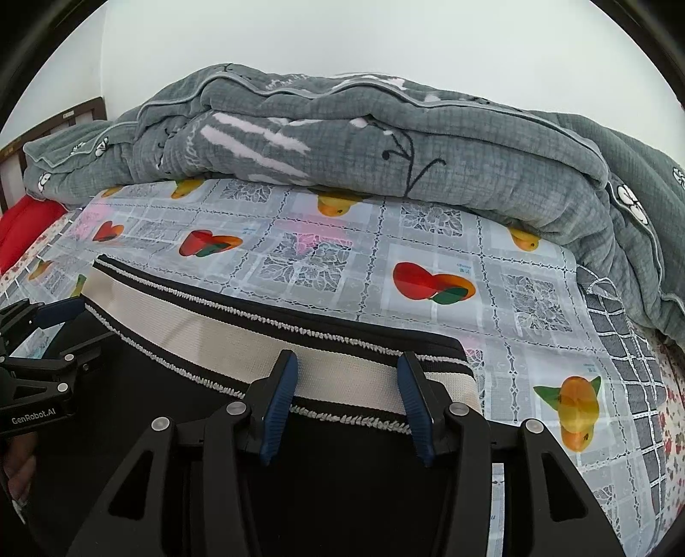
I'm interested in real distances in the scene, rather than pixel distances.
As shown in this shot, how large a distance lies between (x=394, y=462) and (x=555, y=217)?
0.316m

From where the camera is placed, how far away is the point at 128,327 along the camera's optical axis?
0.411ft

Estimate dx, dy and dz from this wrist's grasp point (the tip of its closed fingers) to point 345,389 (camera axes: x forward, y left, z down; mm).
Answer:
(-10, 2, 10)

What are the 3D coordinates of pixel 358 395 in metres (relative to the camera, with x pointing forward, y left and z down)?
(0.118, -0.006, 0.049)

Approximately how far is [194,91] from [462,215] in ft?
1.624

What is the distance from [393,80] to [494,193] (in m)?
0.218

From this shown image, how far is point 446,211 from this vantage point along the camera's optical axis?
30.4 centimetres

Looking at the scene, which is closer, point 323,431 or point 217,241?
point 323,431

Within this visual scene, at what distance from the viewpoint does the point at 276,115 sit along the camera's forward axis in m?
0.280

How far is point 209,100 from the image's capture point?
0.965ft

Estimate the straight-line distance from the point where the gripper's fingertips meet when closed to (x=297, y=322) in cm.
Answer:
3.5

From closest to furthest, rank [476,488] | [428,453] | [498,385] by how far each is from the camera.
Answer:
1. [476,488]
2. [428,453]
3. [498,385]

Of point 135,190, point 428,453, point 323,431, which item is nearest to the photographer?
point 428,453

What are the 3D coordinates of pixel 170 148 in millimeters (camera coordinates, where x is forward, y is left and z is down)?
(320, 294, -235)

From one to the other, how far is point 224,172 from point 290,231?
0.156 m

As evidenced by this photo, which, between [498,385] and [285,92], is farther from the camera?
[285,92]

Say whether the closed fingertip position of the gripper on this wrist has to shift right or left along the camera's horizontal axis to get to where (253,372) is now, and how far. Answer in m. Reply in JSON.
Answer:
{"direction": "left", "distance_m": 0.047}

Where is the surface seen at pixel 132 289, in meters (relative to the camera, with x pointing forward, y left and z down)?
(0.134, 0.143, 0.000)

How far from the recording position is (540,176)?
219 mm

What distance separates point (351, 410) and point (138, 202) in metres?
0.464

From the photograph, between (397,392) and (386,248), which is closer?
(397,392)

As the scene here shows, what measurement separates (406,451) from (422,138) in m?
0.283

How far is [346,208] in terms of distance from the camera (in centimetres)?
30.6

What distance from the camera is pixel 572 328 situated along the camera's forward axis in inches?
7.94

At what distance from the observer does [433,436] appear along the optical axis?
6.9cm

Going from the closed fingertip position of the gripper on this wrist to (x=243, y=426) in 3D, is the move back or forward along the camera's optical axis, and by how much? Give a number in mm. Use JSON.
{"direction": "back", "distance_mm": 59}

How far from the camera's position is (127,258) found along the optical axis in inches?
9.53
